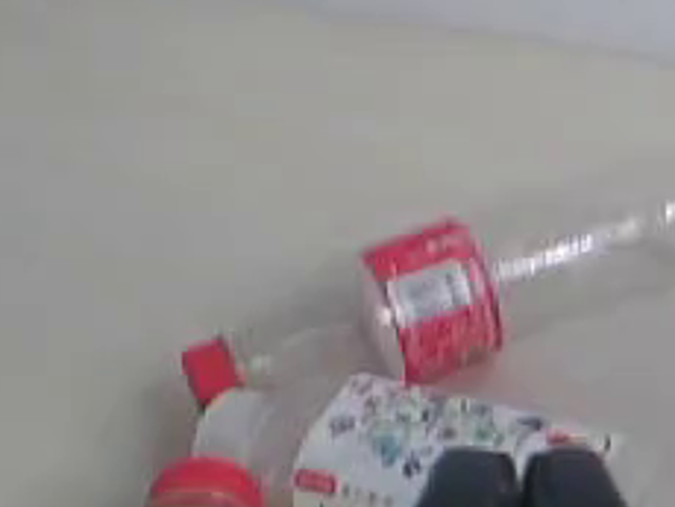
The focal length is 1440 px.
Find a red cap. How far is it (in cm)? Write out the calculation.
Location: (206, 482)
Edge pixels: (156, 478), (263, 497)
Size in the image = sqrt((263 - 156)^2 + (497 - 478)^2) = 109 px
True size: about 3.9 cm
Depth = focal length * true size / size in the image = 1440 * 3.9 / 109 = 51.5 cm
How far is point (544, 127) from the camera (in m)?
0.800
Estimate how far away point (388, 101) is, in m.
0.844
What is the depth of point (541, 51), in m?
0.877
